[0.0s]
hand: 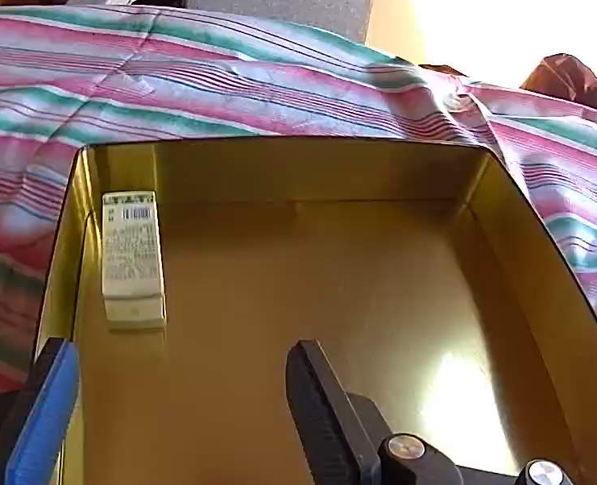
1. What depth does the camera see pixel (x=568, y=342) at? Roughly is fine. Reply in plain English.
About 26cm from the camera.
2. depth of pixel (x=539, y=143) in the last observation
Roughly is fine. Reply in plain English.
Approximately 45cm.
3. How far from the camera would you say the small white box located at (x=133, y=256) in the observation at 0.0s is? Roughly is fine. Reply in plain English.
About 24cm from the camera.
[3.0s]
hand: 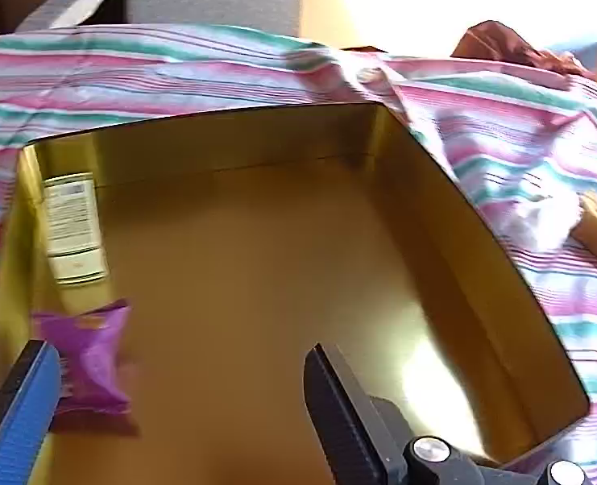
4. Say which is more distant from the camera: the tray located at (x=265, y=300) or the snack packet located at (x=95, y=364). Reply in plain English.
The more distant is the tray.
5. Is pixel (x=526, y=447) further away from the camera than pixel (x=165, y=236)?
No
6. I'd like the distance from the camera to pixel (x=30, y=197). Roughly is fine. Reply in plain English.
Depth: 29cm.
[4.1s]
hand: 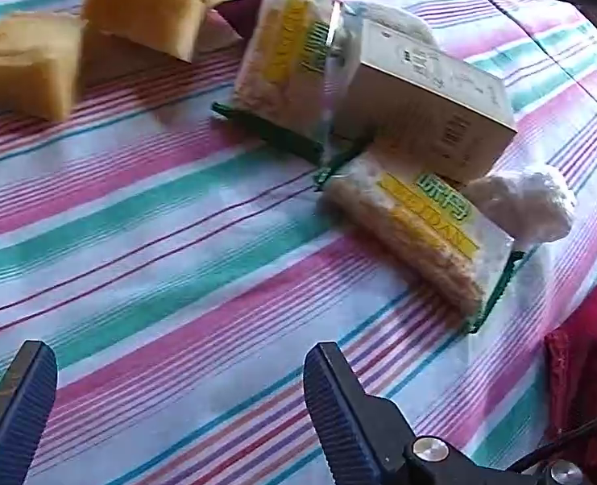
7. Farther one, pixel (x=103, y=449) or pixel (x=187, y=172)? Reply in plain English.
Pixel (x=187, y=172) sits farther back.
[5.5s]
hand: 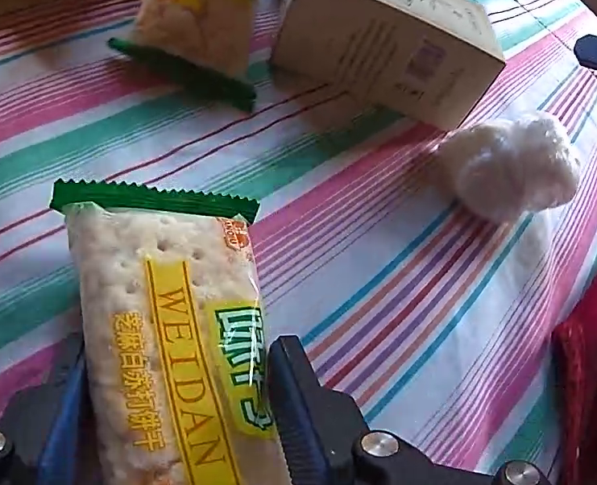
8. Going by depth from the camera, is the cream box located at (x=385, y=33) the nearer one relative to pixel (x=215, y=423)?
No
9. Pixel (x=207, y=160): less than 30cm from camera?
Yes
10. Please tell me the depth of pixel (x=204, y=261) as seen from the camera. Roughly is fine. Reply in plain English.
Close to 12cm.
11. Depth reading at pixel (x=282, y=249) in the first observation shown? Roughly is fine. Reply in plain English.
30cm.
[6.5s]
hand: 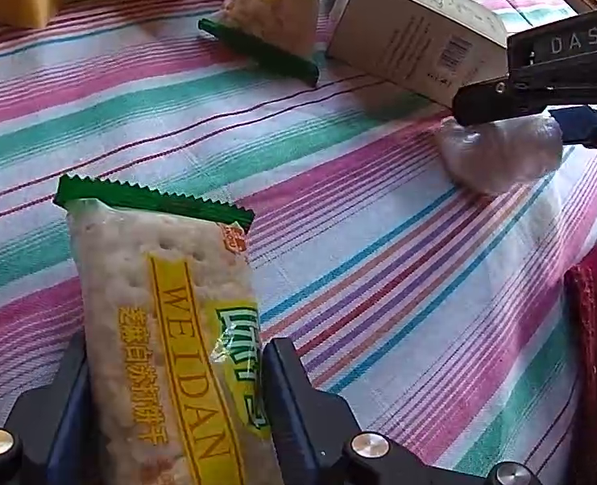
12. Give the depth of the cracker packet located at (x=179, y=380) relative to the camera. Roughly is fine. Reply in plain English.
That's 10cm.
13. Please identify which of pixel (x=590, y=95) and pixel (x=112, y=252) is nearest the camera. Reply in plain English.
Pretty sure it's pixel (x=112, y=252).
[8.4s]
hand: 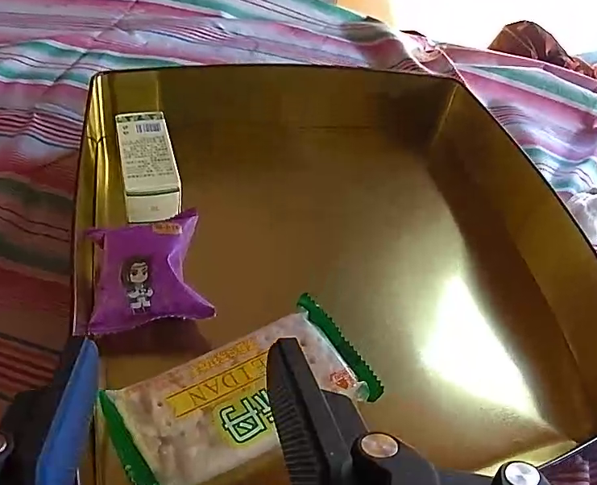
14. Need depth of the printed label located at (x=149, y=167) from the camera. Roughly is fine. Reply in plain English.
26cm from the camera.
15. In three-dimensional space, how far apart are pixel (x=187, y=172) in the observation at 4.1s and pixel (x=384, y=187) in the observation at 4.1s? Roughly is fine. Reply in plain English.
Estimated: 9cm.
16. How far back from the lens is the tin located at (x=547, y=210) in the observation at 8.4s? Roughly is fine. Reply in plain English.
It's roughly 29cm from the lens.
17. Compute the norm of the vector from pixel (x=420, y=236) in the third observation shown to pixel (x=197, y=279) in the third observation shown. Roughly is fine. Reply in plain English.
Somewhere around 10cm.
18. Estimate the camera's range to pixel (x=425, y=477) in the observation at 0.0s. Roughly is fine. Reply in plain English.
Close to 7cm.
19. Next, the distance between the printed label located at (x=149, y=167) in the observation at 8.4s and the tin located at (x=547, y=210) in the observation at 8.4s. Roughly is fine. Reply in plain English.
About 25cm, straight-line.
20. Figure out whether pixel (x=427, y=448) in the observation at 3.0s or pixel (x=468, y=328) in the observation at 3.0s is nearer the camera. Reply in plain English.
pixel (x=427, y=448) in the observation at 3.0s
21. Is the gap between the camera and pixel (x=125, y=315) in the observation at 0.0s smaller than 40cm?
Yes
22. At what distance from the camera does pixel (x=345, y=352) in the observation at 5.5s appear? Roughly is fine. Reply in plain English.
The camera is 15cm from pixel (x=345, y=352) in the observation at 5.5s.
